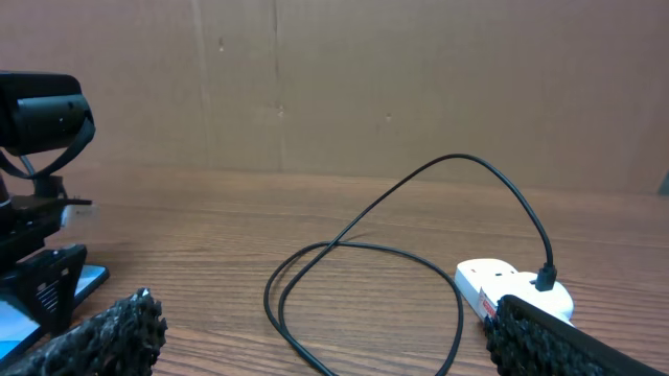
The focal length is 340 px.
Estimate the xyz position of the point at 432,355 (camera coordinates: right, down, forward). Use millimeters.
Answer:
(87, 146, 291)

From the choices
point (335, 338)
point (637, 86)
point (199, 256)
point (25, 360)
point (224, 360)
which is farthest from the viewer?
point (637, 86)

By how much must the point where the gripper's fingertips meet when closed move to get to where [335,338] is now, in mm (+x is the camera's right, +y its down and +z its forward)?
(3, 103, 212)

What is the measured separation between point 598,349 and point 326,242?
1.261 ft

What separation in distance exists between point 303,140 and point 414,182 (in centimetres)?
21.5

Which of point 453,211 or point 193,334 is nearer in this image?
point 193,334

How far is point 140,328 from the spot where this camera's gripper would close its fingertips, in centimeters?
4.8

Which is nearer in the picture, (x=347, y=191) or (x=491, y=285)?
(x=491, y=285)

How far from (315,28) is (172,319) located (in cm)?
45.9

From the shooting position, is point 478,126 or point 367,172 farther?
point 367,172

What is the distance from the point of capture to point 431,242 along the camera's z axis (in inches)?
17.38

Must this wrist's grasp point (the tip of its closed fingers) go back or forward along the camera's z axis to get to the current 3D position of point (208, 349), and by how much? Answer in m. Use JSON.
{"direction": "forward", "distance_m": 0.201}

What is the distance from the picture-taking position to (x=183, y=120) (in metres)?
0.638

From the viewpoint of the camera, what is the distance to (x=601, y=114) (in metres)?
0.536

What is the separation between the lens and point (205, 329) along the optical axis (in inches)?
12.36

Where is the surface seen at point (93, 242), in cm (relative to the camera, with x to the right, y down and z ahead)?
(-30.9, 7.3, 43.7)

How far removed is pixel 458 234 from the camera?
0.460 meters

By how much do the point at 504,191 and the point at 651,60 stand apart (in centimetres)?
27.6

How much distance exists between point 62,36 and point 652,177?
1058 mm

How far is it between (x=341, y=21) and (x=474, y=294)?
43.8 cm

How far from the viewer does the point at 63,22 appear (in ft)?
1.955

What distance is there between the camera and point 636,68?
504 millimetres

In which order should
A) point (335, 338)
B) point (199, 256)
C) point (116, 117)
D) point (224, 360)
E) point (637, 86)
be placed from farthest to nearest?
point (116, 117)
point (637, 86)
point (199, 256)
point (335, 338)
point (224, 360)

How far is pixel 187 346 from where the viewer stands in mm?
297

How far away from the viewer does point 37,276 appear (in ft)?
0.855

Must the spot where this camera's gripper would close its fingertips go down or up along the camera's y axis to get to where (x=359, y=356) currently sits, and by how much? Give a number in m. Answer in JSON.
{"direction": "down", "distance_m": 0.111}

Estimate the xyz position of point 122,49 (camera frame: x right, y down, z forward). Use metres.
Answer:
(-0.373, -0.246, 0.601)
